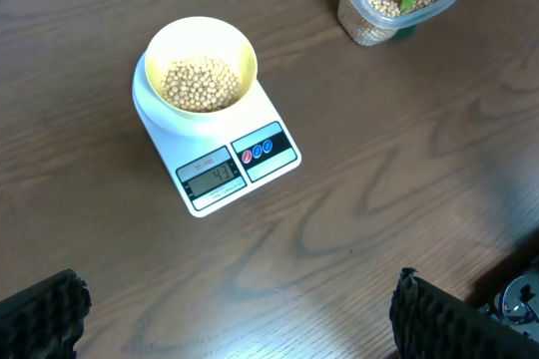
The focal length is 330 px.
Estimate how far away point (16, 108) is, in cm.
39.3
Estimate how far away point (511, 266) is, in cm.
40.6
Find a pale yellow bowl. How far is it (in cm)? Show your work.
Location: (199, 35)
Edges: (153, 38), (245, 94)
Apparent size = sqrt((245 - 153)^2 + (94 - 38)^2) = 108 px
Physical size: about 11.5 cm
Depth = focal length * physical size / apparent size = 330 * 11.5 / 108 = 35.1 cm
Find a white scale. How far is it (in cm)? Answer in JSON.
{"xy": [222, 165], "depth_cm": 38.1}
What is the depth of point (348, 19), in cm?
45.3
